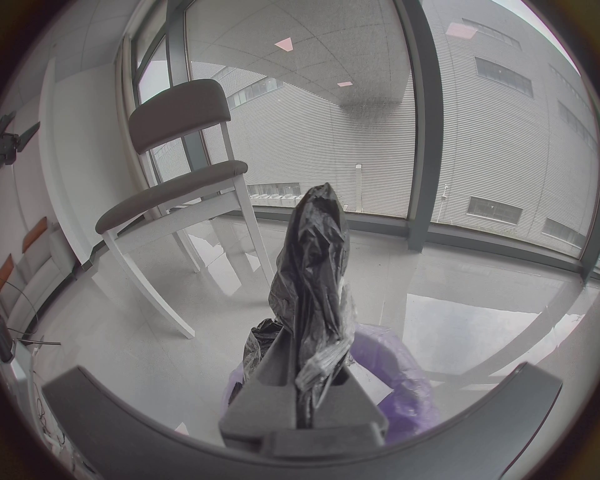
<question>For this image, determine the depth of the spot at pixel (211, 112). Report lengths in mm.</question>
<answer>440</answer>
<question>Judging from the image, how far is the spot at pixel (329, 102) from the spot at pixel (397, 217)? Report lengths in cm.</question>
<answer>61.6</answer>
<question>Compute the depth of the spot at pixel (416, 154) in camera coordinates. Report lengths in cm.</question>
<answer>50.5</answer>
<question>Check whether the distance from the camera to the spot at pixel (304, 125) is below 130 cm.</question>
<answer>yes</answer>
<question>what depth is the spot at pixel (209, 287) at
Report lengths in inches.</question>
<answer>24.3</answer>
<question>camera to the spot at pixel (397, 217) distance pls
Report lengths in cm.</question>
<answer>70.8</answer>
